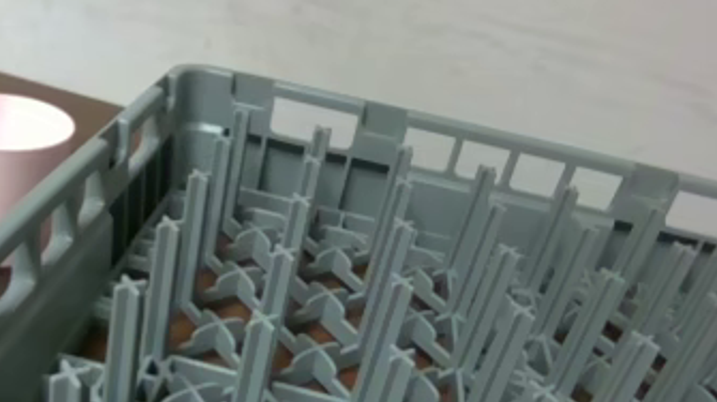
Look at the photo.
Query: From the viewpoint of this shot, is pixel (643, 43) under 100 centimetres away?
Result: yes
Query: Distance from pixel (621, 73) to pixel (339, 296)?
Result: Straight-line distance, pixel (339, 296) to pixel (621, 73): 29.6 centimetres.
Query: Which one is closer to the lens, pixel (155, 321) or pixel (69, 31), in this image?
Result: Of pixel (155, 321) and pixel (69, 31), the lower depth value goes to pixel (155, 321).
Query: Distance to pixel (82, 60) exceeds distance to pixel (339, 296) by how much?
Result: The extra depth of pixel (82, 60) over pixel (339, 296) is 22.0 centimetres.
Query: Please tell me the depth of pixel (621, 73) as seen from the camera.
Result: The estimated depth of pixel (621, 73) from the camera is 55.8 centimetres.
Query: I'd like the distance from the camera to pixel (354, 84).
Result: Pixel (354, 84) is at a depth of 59.5 centimetres.
